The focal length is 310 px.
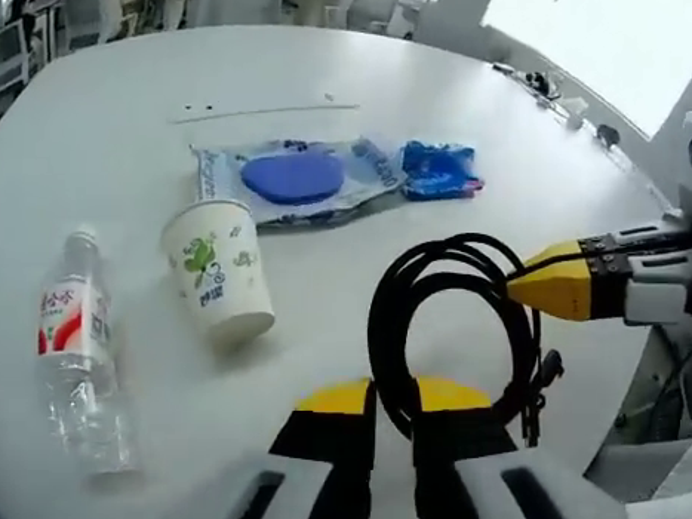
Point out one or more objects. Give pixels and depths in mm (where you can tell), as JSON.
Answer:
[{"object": "white table", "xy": [134, 97]}, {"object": "thin rod", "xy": [265, 111], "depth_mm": 403}, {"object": "paper cup", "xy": [218, 267], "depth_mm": 176}, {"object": "plastic water bottle", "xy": [76, 349]}, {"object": "blue disc", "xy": [295, 180], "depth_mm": 305}, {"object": "blue packet", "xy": [439, 166], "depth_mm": 380}]

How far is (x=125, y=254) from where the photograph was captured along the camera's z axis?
224 mm

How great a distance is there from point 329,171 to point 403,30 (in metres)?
3.024

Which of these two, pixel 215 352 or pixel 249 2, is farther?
pixel 249 2

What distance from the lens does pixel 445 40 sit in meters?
2.333

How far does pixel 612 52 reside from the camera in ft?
3.832

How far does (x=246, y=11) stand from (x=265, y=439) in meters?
1.637

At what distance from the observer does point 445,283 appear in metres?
0.161

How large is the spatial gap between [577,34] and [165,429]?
271.8 cm

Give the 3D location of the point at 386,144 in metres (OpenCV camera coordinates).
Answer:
(0.053, -0.160, 0.414)

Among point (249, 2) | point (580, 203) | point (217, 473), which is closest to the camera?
point (217, 473)

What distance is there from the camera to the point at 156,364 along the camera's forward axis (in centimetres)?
18.2

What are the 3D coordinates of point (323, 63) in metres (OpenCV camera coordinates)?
(-0.063, -0.422, 0.583)

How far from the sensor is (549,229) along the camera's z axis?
386 millimetres

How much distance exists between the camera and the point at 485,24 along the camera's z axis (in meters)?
1.930

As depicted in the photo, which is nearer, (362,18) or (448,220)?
(448,220)

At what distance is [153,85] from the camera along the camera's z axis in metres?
0.401

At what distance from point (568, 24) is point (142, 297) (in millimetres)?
2726
